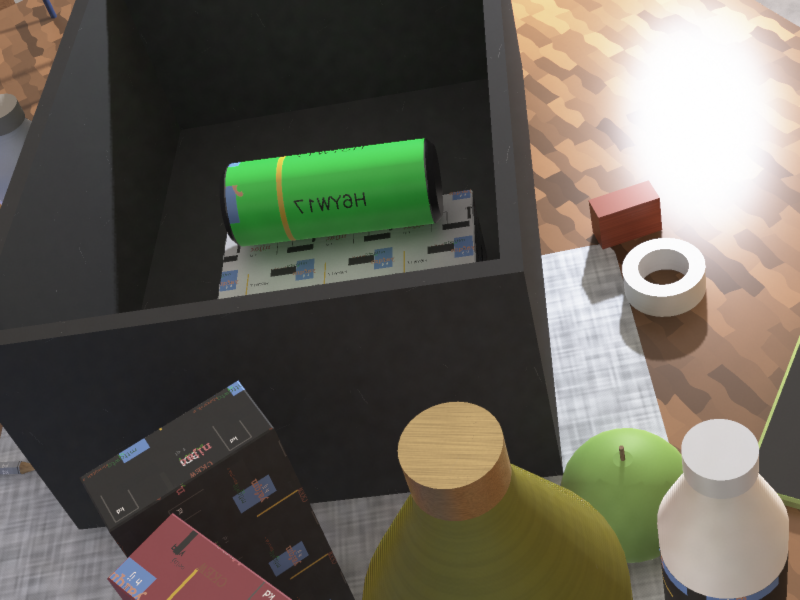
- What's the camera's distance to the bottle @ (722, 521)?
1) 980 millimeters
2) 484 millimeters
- 2
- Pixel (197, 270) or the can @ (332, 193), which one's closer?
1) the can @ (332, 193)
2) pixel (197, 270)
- 1
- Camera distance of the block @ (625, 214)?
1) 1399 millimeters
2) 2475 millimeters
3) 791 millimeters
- 3
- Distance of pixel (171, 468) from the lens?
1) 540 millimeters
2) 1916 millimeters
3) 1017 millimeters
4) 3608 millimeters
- 1
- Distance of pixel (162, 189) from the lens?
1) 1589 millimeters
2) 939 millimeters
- 2
